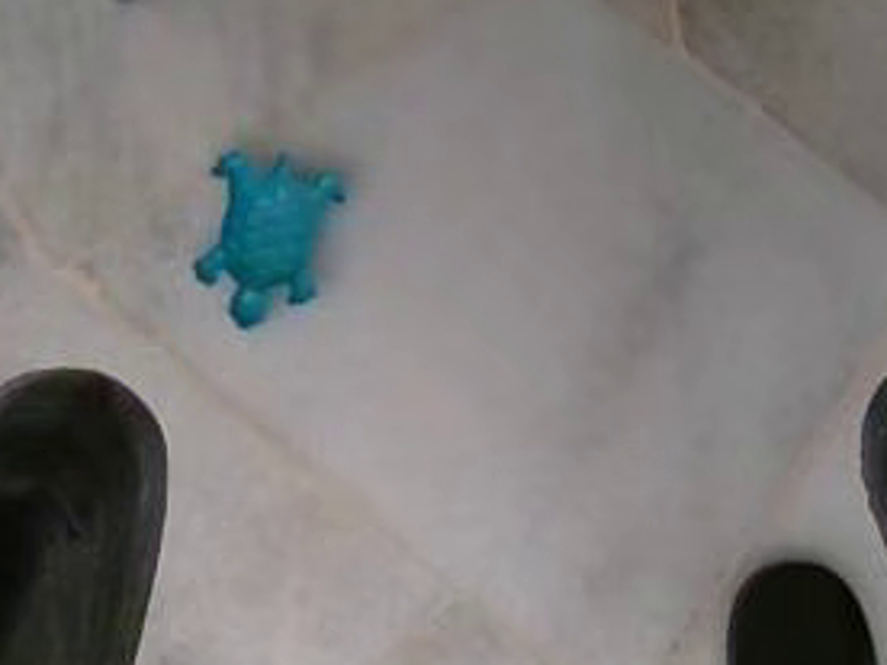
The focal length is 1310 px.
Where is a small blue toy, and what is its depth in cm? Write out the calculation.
Pixel: (271, 232)
Edges: (237, 323), (286, 160)
Span in pixels = √((286 − 237)² + (323 − 160)²) = 170 px
True span ≈ 9.0 cm
Depth = focal length × true span ÷ span in pixels = 1310 × 9.0 ÷ 170 = 69.4 cm
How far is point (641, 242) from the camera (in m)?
0.68
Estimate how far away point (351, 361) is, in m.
0.68
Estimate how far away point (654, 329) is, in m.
0.67
